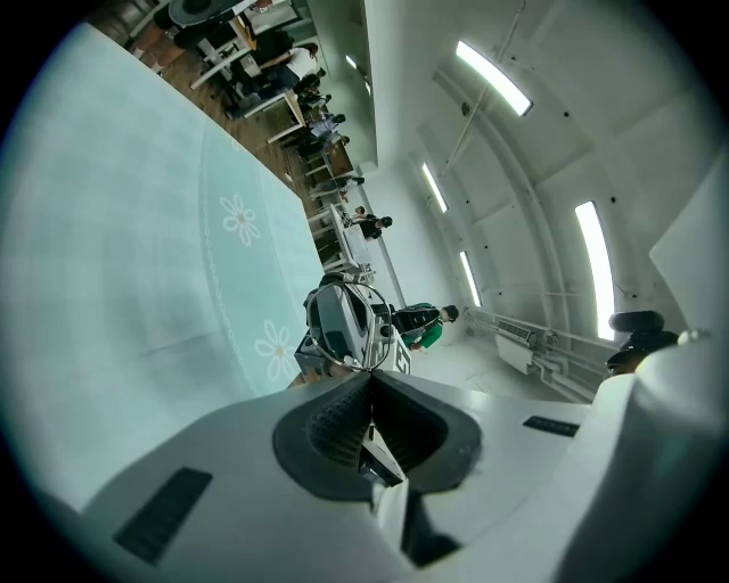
Is the spot at pixel <423, 368> located more distant from the camera compared to the spot at pixel <406, 298>? (Y/N)
N

Is the spot at pixel <359, 245> in excess of 3.7 meters from the lens? (Y/N)
N

Can you estimate how far the spot at pixel <375, 156> is from the spot at pixel <359, 245>?
3.67 meters

Can you tell if the spot at pixel <375, 156> is more than 2 meters away from the camera? (Y/N)
Y

Camera distance of the spot at pixel <276, 334>?
0.38 meters

